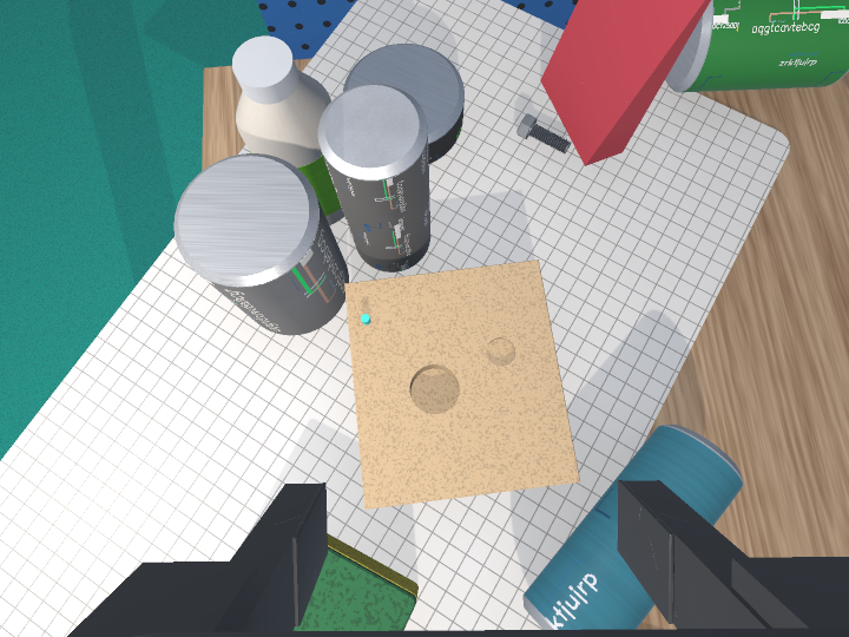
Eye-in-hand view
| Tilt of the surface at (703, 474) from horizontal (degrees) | 1 |
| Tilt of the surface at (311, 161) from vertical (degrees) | 0 |
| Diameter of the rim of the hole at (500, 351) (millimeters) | 18 |
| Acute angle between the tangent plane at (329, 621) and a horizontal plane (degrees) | 0 |
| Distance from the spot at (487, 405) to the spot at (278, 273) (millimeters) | 140 |
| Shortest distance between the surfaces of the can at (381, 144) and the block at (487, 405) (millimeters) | 15 |
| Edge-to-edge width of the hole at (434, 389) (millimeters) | 29 |
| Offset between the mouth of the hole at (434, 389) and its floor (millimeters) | 14 |
